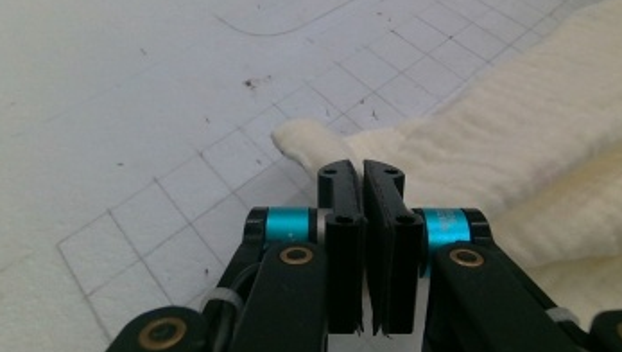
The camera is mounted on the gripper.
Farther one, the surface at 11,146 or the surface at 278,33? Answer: The surface at 278,33 is further.
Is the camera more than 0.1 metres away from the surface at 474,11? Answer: Yes
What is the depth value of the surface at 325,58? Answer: 0.191 metres from the camera.
